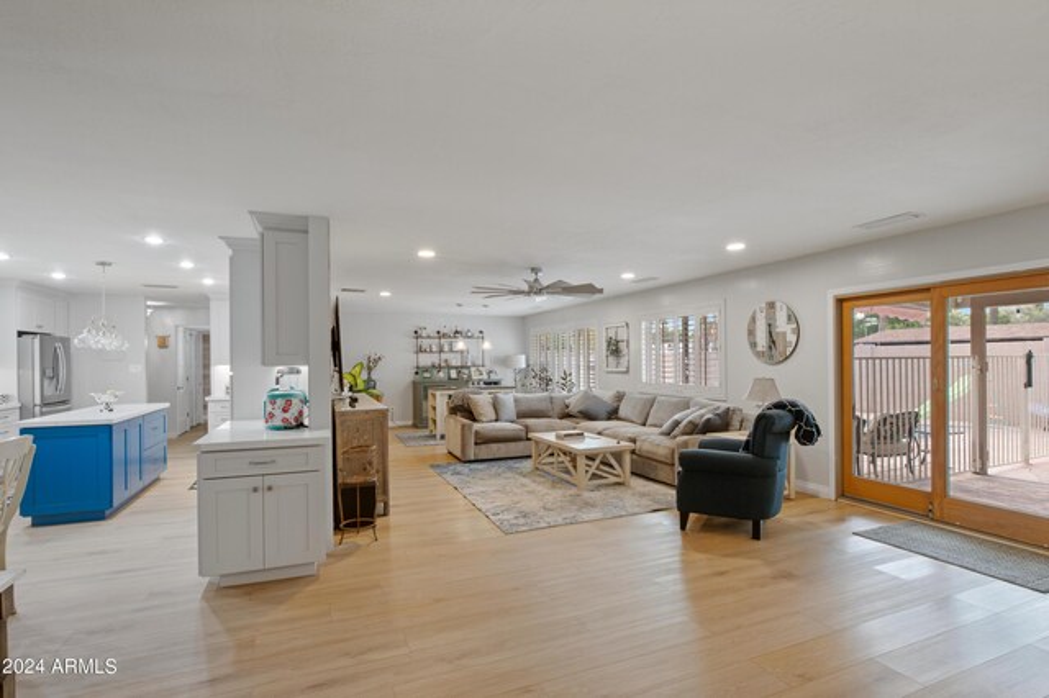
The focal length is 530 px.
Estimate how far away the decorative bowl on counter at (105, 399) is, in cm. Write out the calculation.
Opposite edges: (89, 394), (120, 394)
Physical size: about 30.7 cm
Apparent size = 120 - 89 = 31 px
Depth = focal length * physical size / apparent size = 530 * 30.7 / 31 = 524.9 cm
